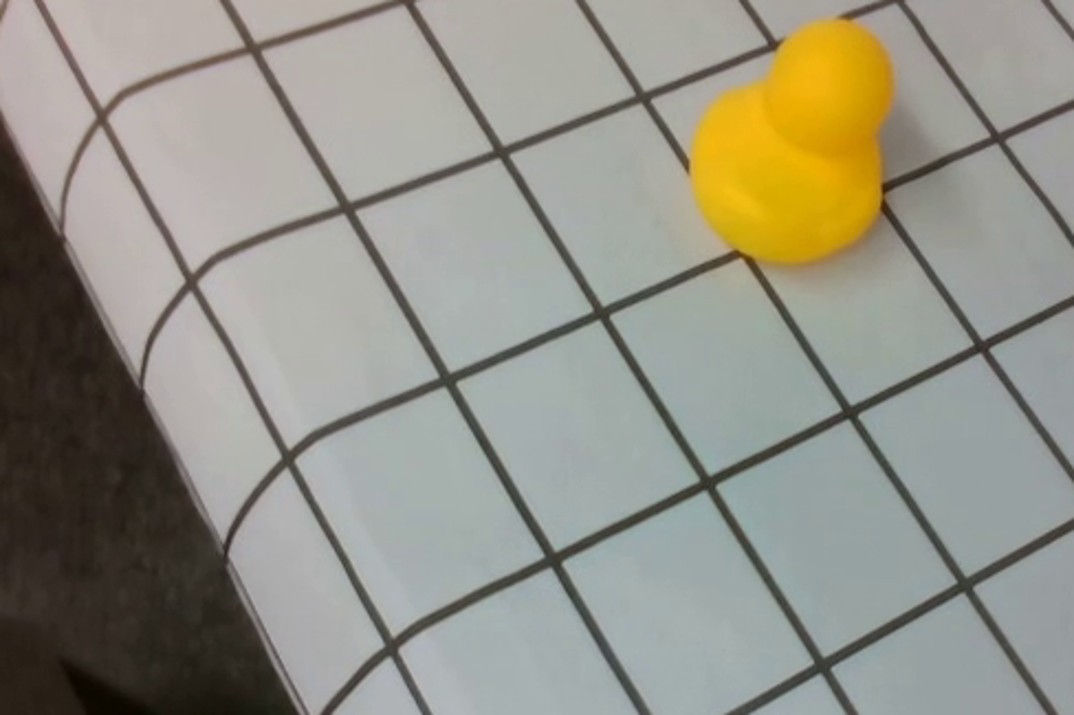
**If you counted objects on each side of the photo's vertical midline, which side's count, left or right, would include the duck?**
right

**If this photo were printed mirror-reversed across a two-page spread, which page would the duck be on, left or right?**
left

